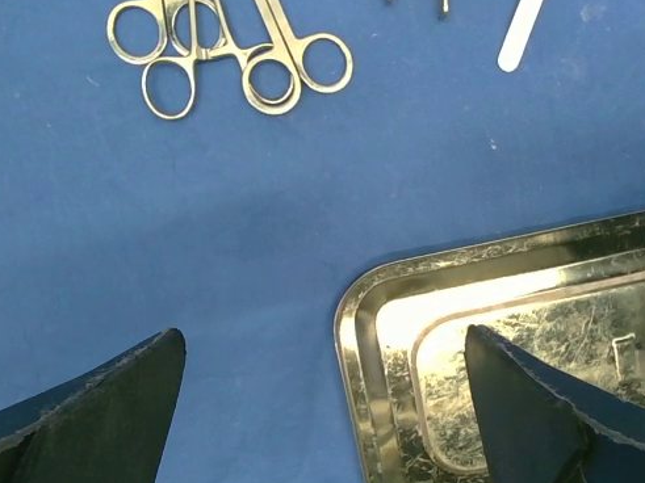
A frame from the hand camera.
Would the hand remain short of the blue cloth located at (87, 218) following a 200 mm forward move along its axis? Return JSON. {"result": false}
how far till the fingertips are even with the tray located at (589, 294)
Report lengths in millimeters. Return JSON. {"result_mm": 80}
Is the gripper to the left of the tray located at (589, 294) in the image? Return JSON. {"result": true}
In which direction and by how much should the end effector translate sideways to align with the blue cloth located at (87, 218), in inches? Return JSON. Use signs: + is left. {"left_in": 4.7}
